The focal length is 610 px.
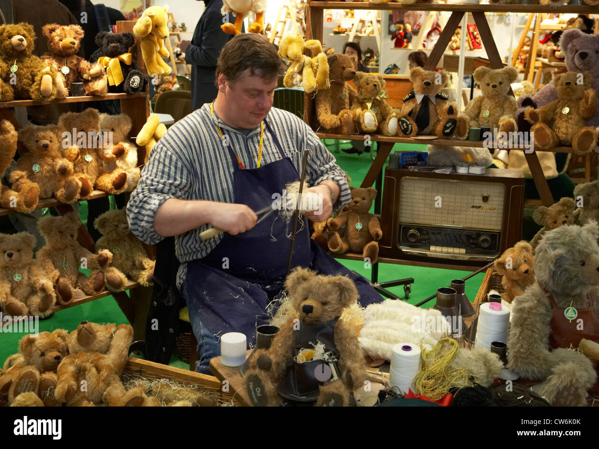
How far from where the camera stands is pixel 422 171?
3069 mm

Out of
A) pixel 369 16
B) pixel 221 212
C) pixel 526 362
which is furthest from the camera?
pixel 369 16

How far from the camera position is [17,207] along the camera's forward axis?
2.57 meters

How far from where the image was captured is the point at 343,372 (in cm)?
141

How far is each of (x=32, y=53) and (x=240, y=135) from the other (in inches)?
68.3

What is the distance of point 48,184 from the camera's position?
273 cm

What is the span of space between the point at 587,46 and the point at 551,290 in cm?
184

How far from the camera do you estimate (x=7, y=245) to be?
2698mm

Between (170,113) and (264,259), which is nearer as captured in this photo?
(264,259)

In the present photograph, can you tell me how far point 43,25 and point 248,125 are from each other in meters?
1.86

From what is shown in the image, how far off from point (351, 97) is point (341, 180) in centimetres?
103

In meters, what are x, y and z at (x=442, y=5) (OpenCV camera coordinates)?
(0.67, -1.02, 2.85)

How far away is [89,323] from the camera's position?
203 cm

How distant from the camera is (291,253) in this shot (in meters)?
2.03

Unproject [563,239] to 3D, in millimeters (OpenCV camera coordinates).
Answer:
(695, 40, 1603)

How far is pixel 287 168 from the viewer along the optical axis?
2.27 metres

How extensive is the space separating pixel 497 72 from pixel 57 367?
2.44 metres

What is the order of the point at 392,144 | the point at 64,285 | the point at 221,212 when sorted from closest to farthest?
1. the point at 221,212
2. the point at 64,285
3. the point at 392,144

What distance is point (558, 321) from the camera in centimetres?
162

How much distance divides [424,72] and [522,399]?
81.7 inches

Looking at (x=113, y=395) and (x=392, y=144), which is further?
(x=392, y=144)

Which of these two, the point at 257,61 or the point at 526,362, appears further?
the point at 257,61

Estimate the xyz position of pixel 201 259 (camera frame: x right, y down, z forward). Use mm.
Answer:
(-354, 127, 2190)
